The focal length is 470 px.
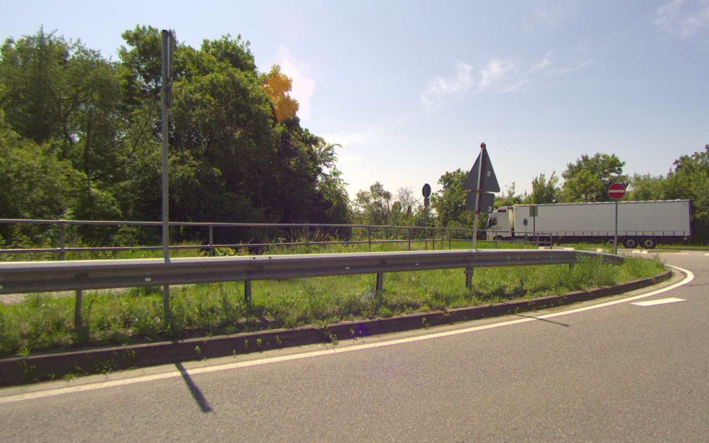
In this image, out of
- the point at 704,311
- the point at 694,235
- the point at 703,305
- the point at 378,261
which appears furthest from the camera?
the point at 694,235

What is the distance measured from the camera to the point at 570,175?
53126 mm

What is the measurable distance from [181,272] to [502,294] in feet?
17.5

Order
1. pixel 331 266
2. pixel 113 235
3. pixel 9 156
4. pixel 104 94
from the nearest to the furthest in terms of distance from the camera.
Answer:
pixel 331 266 → pixel 9 156 → pixel 113 235 → pixel 104 94

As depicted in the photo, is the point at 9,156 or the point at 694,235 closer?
the point at 9,156

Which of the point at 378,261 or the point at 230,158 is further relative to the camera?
the point at 230,158

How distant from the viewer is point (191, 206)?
67.4ft

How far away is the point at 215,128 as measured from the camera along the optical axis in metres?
21.2

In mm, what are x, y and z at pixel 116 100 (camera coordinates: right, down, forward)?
(-11041, -5372, 21349)

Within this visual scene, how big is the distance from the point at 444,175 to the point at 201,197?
49223 mm

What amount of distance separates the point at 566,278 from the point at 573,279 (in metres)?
0.15

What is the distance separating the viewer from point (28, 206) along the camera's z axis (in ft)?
52.6

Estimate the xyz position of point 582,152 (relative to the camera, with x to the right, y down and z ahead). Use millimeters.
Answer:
(27661, -8054, 57348)

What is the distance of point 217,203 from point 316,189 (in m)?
10.1

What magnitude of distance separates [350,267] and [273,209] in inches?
761

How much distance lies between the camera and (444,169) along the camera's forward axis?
66.2 m

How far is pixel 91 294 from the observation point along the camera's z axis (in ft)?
20.7

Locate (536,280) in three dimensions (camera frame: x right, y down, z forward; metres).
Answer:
(3.55, 1.11, 9.21)

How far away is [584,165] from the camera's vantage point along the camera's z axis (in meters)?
56.1

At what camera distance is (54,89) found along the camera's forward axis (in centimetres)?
2190

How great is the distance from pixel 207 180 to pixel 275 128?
4863 mm

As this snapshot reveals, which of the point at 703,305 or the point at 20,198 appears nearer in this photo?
the point at 703,305

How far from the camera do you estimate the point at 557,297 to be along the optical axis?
27.9ft
